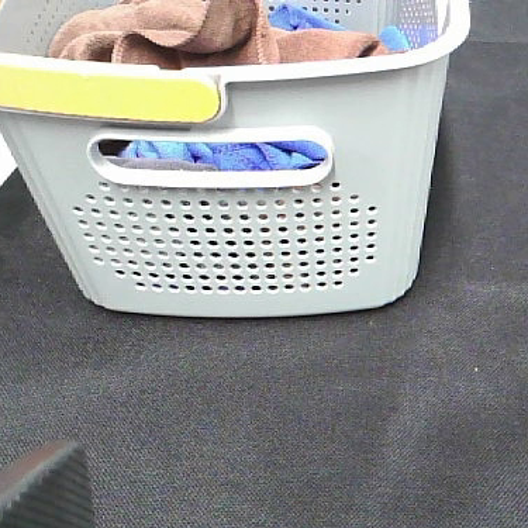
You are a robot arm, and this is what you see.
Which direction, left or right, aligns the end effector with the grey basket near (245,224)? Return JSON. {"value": "left"}
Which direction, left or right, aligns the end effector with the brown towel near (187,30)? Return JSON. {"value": "left"}
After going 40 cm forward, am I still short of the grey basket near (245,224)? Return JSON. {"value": false}
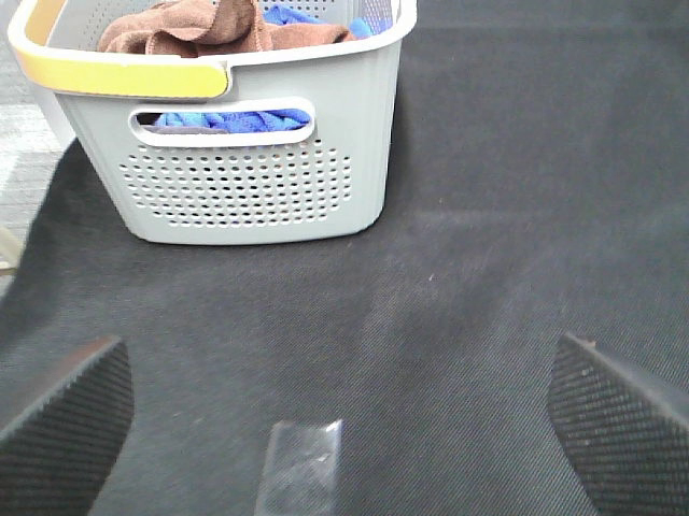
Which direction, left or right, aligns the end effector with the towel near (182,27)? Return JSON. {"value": "left"}
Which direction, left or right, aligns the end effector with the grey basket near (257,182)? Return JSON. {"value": "left"}
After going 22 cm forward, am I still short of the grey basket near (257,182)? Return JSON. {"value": true}
